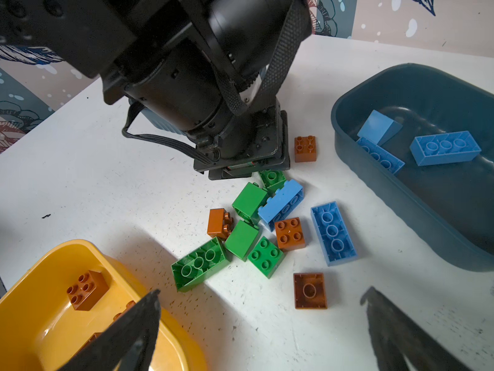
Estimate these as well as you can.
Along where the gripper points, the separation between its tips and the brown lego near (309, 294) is 8 cm.
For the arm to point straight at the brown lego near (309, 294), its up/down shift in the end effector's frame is 11 cm down.
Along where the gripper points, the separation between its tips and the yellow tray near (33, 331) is 9 cm.
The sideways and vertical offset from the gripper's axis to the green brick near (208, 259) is 7 cm to the left and 11 cm down.
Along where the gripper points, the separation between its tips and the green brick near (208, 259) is 13 cm.
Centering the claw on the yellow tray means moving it 28 cm to the left and 18 cm down.
